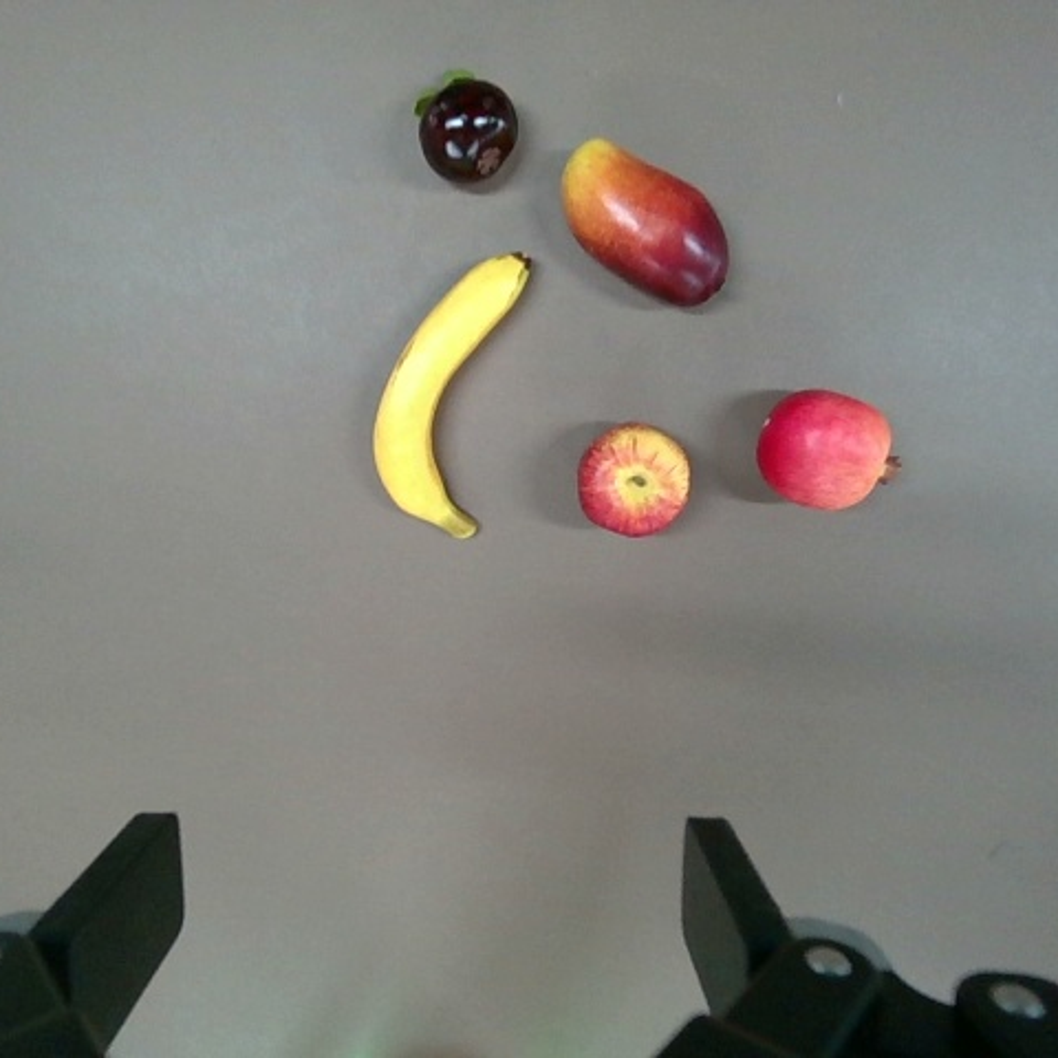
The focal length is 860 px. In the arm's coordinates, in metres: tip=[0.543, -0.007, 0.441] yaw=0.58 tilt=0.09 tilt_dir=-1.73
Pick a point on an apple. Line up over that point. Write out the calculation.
Apple: at (633, 474)
Where the gripper would land: (510, 527)
Gap right in the picture ≈ 0.079 m
Gap up in the picture ≈ 0.042 m
Picture right, in the arm's axes = (cos(yaw), sin(yaw)) = (cos(0.58), sin(0.58)) = (0.836, 0.548)
Picture up, in the arm's axes = (-sin(yaw), cos(yaw)) = (-0.548, 0.836)
Move = gap right × picture right + gap up × picture up = 0.079 × (0.836, 0.548) + 0.042 × (-0.548, 0.836) = (0.043, 0.078) m
Goal = tip + move = (0.543, -0.007) + (0.043, 0.078) = (0.586, 0.071) m
Distance to move = √(0.043² + 0.078²) = 0.089 m
Lined up already (within 0.02 m)? 0.089 ≥ 0.02, so no
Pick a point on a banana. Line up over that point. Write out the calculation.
Banana: at (481, 298)
Where the gripper would land: (510, 527)
Gap right in the picture ≈ -0.015 m
Gap up in the picture ≈ 0.153 m
Picture right, in the arm's axes = (cos(yaw), sin(yaw)) = (cos(0.58), sin(0.58)) = (0.836, 0.548)
Picture up, in the arm's axes = (-sin(yaw), cos(yaw)) = (-0.548, 0.836)
Move = gap right × picture right + gap up × picture up = -0.015 × (0.836, 0.548) + 0.153 × (-0.548, 0.836) = (-0.096, 0.120) m
Goal = tip + move = (0.543, -0.007) + (-0.096, 0.120) = (0.447, 0.113) m
Distance to move = √((-0.096)² + 0.120²) = 0.154 m
Lined up already (within 0.02 m)? 0.154 ≥ 0.02, so no
